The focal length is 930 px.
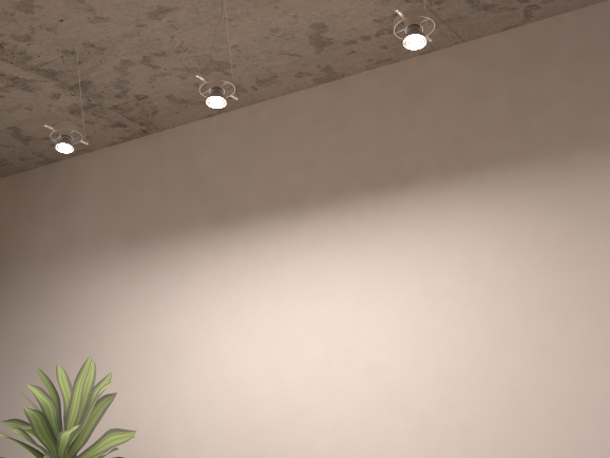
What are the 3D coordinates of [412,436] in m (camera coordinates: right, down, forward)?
(0.41, 0.80, 3.56)

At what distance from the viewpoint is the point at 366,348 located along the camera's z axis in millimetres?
3786

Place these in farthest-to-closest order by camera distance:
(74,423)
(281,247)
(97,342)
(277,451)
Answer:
(97,342) > (281,247) > (277,451) > (74,423)

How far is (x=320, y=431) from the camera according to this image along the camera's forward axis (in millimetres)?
3813

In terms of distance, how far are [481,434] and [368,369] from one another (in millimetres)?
567

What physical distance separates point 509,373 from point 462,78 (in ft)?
4.07

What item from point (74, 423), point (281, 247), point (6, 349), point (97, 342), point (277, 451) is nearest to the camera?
point (74, 423)

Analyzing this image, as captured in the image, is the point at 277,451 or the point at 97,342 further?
the point at 97,342

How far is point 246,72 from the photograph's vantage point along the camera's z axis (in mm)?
4216

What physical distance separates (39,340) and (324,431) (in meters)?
1.95

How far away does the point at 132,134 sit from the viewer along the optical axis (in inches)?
194

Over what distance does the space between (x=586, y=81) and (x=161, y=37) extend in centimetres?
172

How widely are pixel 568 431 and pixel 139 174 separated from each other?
8.66 feet

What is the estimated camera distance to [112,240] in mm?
4882

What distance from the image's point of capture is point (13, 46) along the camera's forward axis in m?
4.06

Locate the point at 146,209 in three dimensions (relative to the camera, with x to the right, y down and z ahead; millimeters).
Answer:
(-809, -97, 4786)

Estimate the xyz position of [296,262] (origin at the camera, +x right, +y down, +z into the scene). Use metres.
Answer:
(-0.04, 0.15, 4.12)

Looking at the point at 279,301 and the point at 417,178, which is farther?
the point at 279,301

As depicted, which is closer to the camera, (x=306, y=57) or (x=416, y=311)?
(x=416, y=311)

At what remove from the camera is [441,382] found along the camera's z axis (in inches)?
140

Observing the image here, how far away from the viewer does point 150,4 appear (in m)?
3.70

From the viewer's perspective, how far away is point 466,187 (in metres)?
3.71

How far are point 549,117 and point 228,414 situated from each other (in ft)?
6.14
